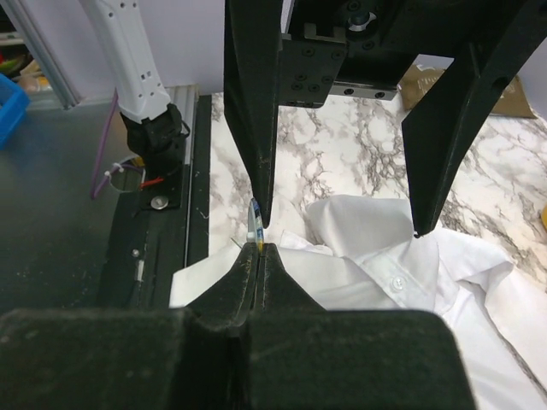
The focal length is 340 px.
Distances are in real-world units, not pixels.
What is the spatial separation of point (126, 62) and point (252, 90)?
37.3 centimetres

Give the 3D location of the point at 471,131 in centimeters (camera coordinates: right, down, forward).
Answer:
(9.5, -3.7, 16.1)

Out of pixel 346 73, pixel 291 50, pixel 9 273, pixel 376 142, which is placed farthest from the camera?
pixel 376 142

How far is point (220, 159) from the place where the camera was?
659 mm

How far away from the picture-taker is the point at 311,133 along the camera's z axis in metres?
0.697

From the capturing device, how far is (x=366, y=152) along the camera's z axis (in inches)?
25.76

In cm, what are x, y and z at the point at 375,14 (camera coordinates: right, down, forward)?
(4.8, -9.3, 16.0)

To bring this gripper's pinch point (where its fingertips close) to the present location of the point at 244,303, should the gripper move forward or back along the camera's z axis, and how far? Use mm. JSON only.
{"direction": "back", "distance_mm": 67}

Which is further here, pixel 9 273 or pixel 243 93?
pixel 9 273

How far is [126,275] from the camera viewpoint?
50.2 centimetres

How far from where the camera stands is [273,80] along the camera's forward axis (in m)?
0.142

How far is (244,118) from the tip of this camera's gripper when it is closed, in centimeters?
6.7

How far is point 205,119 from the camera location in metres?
0.761

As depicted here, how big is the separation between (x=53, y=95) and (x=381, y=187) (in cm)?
80.9

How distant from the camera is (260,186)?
0.523ft

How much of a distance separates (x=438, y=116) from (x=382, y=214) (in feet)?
0.667

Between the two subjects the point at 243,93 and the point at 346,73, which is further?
the point at 346,73

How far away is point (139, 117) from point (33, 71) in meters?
1.903

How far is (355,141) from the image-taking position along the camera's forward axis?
0.676 meters

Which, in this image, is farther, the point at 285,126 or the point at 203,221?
the point at 285,126

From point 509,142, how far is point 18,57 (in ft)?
7.859

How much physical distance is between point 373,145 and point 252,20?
1.896 feet

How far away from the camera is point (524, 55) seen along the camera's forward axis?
0.463 feet

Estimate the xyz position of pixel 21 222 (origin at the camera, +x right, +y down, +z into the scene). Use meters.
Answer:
(-0.439, 0.027, 0.573)

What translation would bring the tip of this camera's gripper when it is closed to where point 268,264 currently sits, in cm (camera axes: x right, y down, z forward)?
(0.4, 0.0, -3.4)

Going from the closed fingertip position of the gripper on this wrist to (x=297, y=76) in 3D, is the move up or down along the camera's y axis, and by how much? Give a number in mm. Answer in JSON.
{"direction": "up", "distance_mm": 90}

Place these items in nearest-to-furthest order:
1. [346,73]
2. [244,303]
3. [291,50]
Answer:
[244,303]
[291,50]
[346,73]
